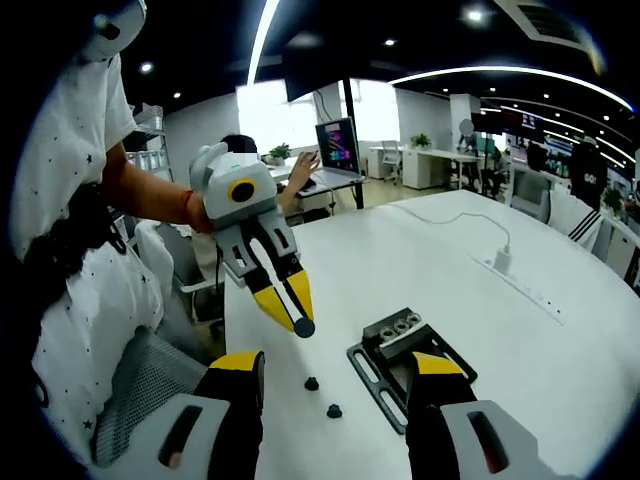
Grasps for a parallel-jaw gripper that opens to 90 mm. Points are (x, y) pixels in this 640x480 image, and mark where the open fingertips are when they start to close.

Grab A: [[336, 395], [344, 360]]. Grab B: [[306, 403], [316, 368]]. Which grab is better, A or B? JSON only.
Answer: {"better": "B", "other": "misses"}

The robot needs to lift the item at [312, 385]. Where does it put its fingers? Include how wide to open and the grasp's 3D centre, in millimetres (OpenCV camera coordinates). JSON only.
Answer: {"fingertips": [[297, 390], [325, 380]], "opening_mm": 41, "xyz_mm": [-25, 178, 245]}

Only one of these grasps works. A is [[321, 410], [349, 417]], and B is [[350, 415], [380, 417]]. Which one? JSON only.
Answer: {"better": "A", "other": "misses"}

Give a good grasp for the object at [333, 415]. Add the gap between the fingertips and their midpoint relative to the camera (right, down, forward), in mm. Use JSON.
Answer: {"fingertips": [[318, 416], [349, 407]], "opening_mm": 40, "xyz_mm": [5, 196, 209]}

